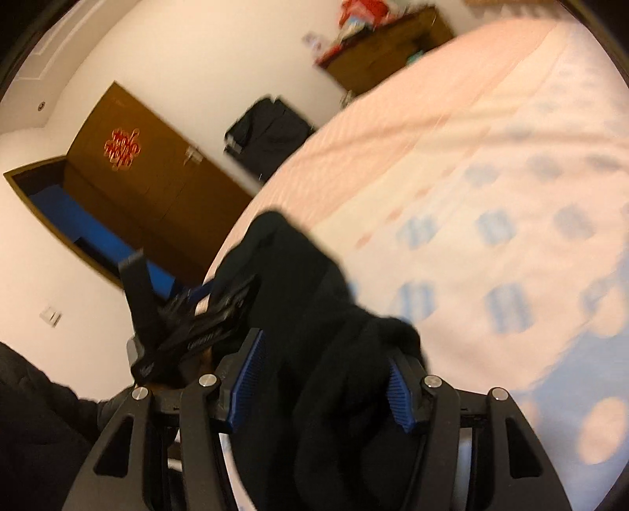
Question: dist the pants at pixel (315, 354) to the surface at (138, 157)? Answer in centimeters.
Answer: Somewhere around 195.8 centimeters.

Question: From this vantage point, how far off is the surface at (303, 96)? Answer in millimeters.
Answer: The surface at (303, 96) sits about 1568 millimeters away.

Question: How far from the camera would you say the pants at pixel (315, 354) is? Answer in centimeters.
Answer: About 15.3 centimeters.

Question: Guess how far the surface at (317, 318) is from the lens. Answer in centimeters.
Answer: 16.3 centimeters, roughly.

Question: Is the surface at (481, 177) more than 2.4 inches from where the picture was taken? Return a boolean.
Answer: true

